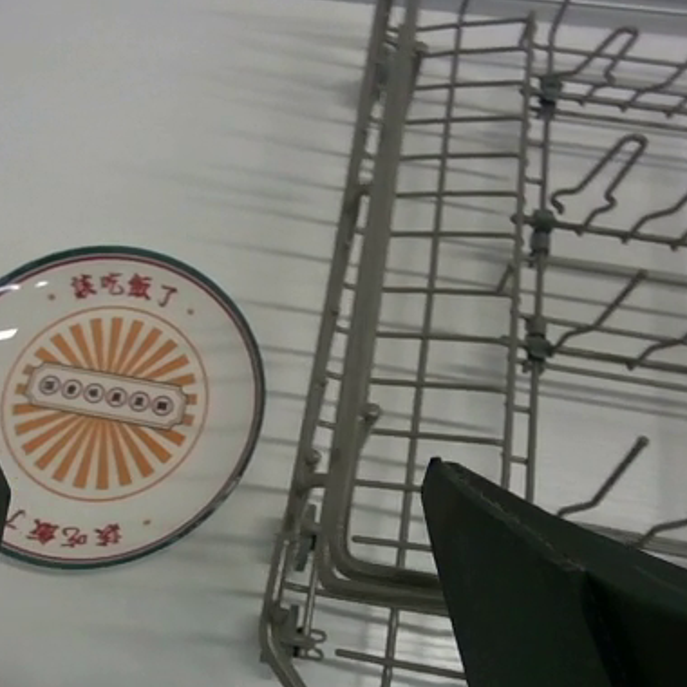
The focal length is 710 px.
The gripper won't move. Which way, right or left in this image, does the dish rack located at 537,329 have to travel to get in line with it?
Left.

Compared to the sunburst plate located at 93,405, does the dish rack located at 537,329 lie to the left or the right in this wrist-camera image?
Right.

